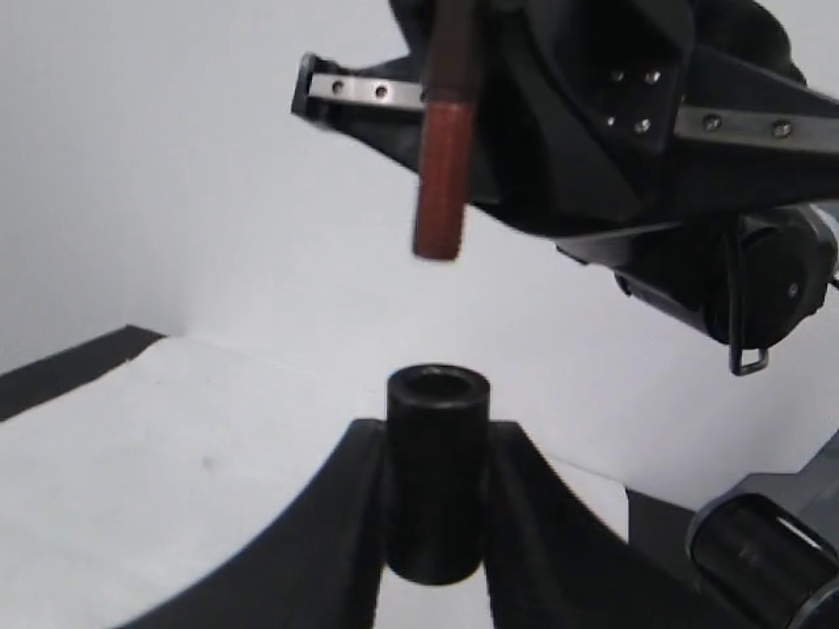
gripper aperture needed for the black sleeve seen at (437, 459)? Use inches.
0.6 in

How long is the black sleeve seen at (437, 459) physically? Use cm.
3.5 cm

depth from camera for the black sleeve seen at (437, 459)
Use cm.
10.0 cm

